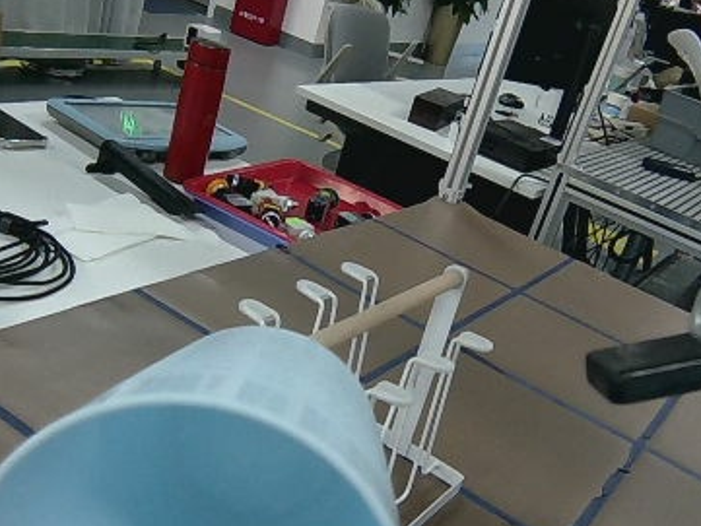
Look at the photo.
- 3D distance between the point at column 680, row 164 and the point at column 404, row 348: 64 inches
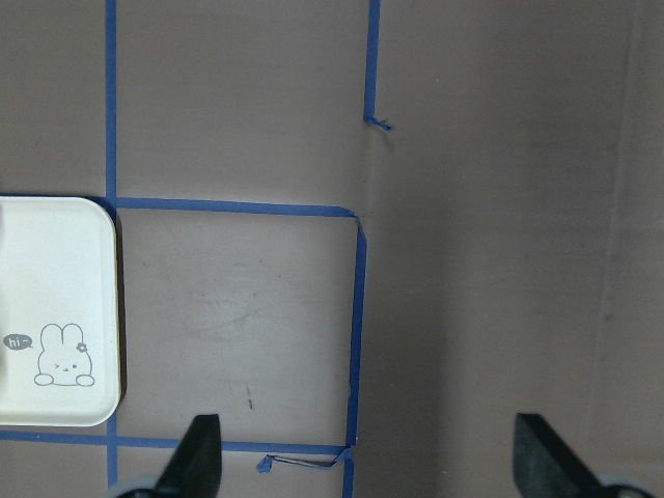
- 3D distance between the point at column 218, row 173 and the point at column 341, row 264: 6 inches
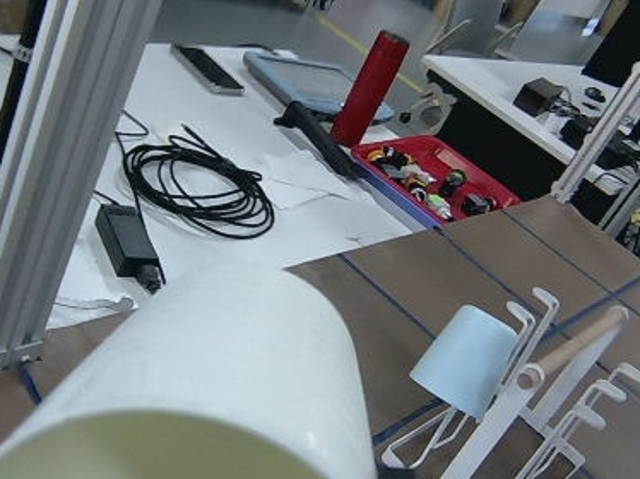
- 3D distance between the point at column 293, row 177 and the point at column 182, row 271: 15 inches
